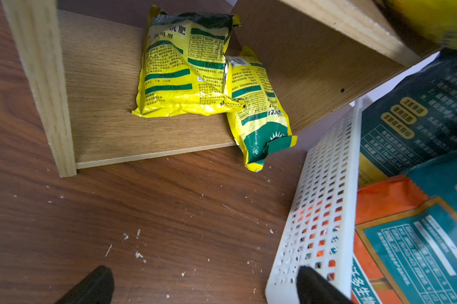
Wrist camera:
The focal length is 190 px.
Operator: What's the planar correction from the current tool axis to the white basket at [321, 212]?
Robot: 12.3 centimetres right, 4.9 centimetres down
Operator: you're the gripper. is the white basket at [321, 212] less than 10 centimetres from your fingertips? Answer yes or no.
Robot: No
